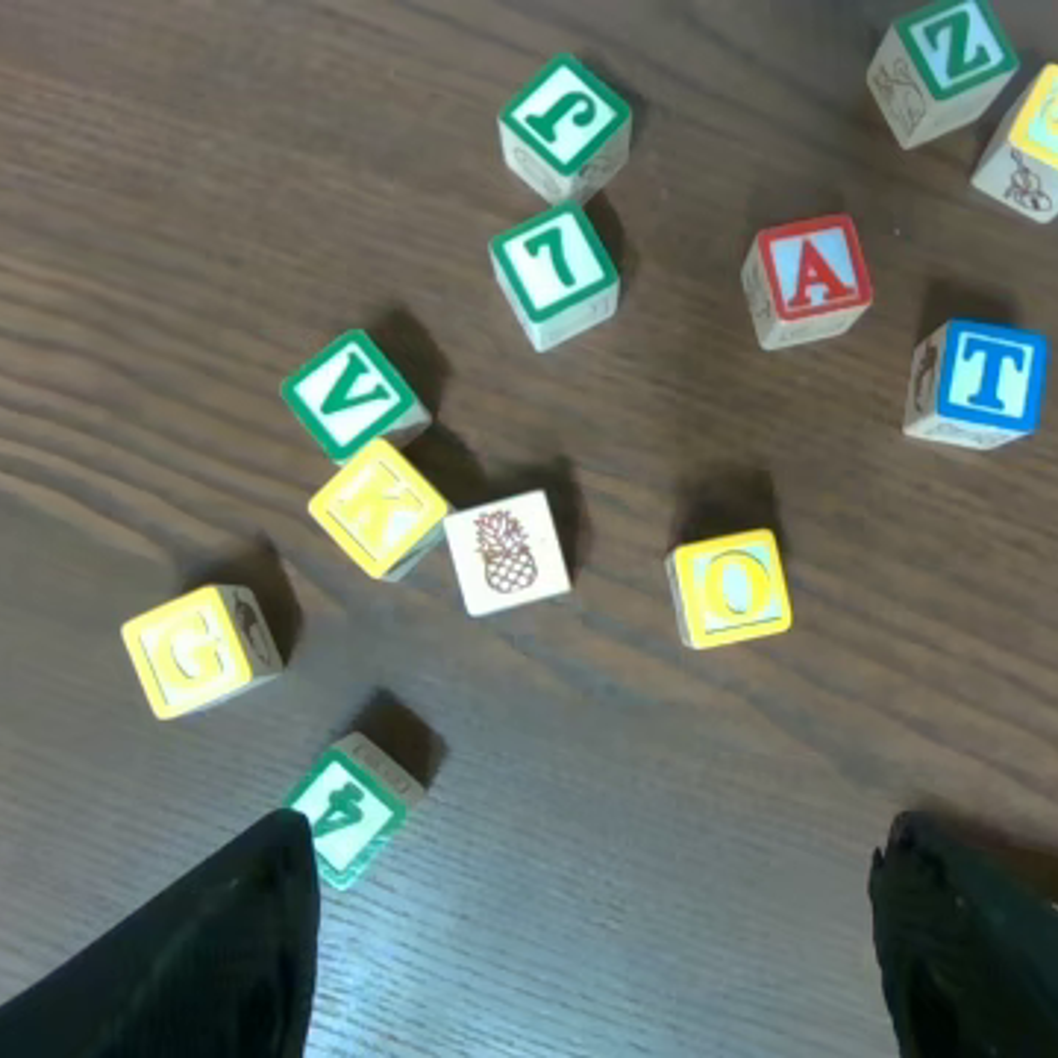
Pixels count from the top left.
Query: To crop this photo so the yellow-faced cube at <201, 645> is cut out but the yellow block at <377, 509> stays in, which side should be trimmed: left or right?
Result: left
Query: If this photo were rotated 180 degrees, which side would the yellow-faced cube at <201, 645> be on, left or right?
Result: right
